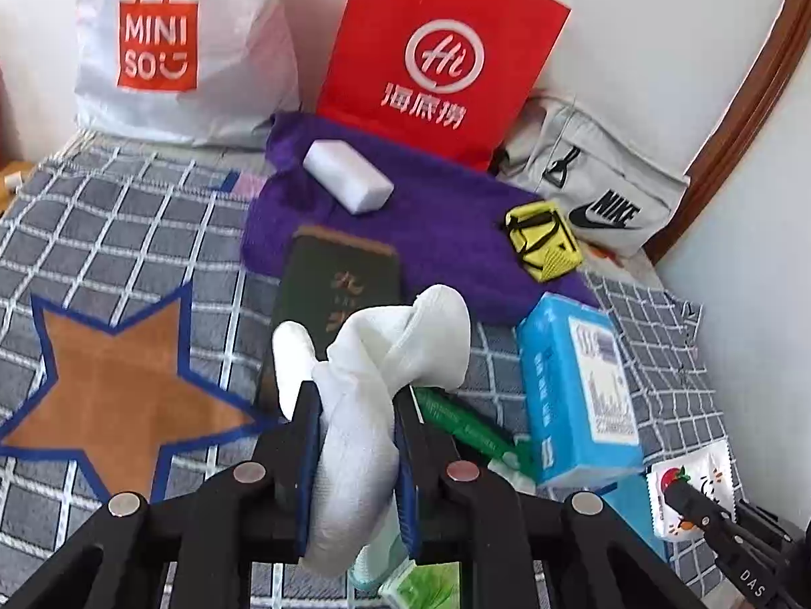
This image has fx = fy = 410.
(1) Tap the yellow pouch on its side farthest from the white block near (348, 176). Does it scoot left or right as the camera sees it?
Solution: left
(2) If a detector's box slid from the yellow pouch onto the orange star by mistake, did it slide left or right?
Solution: left
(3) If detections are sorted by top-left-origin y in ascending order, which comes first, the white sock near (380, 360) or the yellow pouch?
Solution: the yellow pouch
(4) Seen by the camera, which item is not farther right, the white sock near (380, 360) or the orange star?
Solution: the orange star
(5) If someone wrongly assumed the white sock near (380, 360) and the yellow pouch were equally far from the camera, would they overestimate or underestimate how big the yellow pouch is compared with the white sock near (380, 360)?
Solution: underestimate
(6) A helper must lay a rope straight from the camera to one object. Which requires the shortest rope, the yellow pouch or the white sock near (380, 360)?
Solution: the white sock
